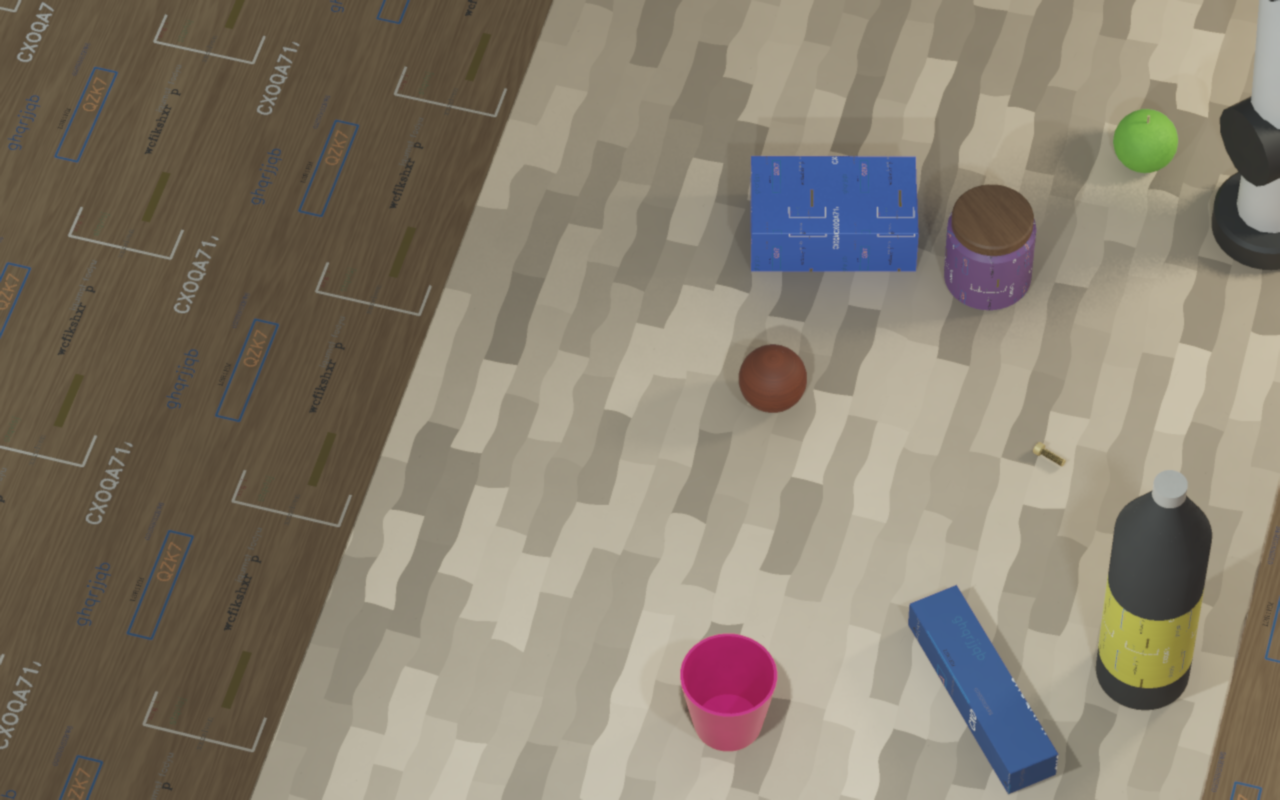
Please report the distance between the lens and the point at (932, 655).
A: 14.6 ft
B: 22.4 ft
A: 14.6 ft
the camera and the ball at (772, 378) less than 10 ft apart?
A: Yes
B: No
B: No
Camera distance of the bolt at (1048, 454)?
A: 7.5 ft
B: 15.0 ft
B: 15.0 ft
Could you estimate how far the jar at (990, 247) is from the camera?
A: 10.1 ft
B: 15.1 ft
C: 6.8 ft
B: 15.1 ft
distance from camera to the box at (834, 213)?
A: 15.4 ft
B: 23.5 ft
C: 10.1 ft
A: 15.4 ft
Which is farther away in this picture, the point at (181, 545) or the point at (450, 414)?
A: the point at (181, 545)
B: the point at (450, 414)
A: the point at (181, 545)
